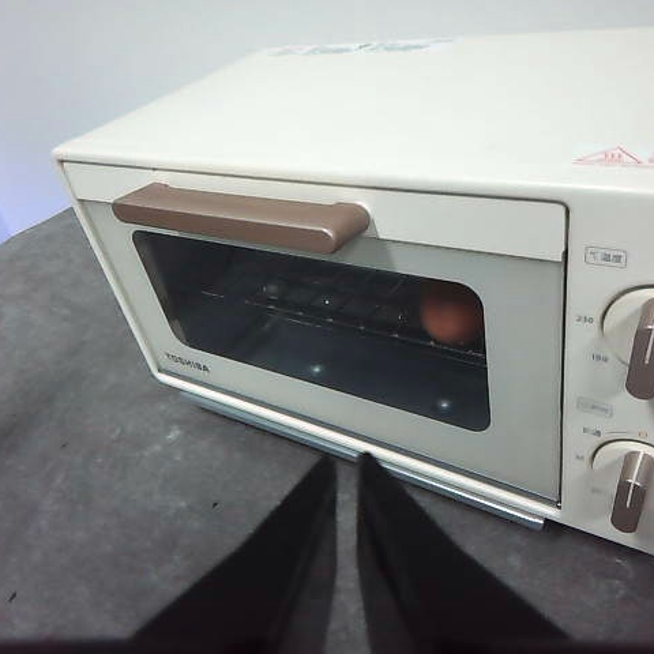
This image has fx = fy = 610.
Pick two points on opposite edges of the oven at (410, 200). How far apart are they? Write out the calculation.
Real size ≈ 27.5 cm
Endpoints: (410, 44), (410, 481)
Apparent size = 481 - 44 = 437 px
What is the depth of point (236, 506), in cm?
38.3
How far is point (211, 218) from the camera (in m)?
0.271
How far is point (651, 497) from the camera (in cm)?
25.9
